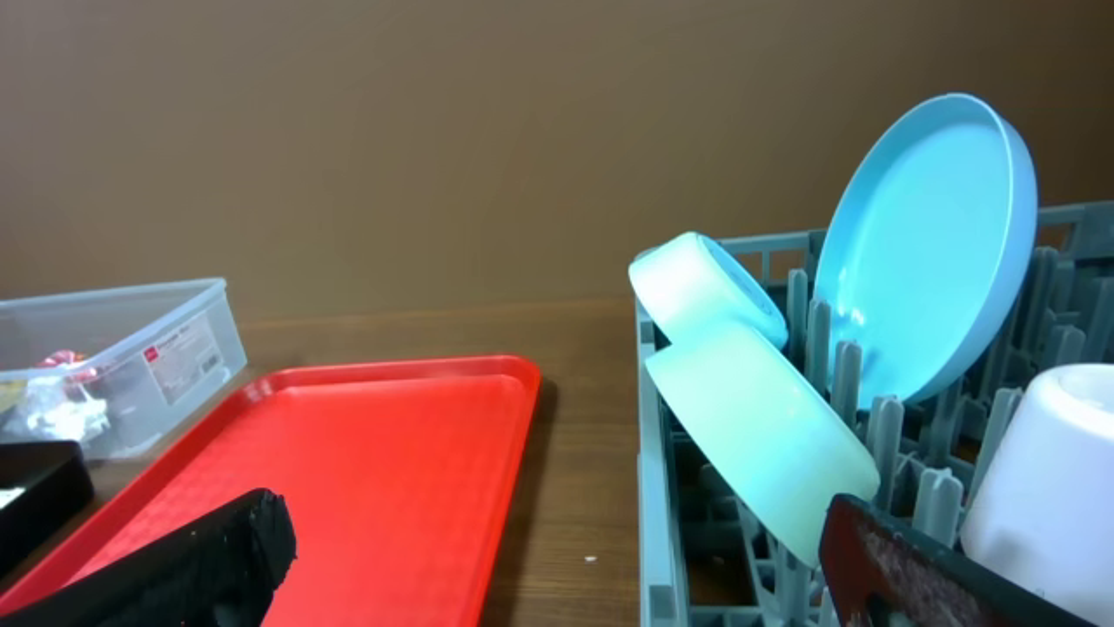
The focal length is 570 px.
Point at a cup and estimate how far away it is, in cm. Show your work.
Location: (775, 441)
Endpoints: (720, 472), (813, 391)
Apparent span = √((813 - 720)² + (472 - 391)²) = 123 px
Real span ≈ 4.8 cm
Distance from the camera = focal length · real span / apparent span = 570 · 4.8 / 123 = 22.2 cm
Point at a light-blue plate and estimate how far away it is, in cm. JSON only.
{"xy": [926, 251], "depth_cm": 33.6}
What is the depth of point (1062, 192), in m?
0.523
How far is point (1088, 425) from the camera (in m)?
0.191
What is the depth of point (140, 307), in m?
0.604
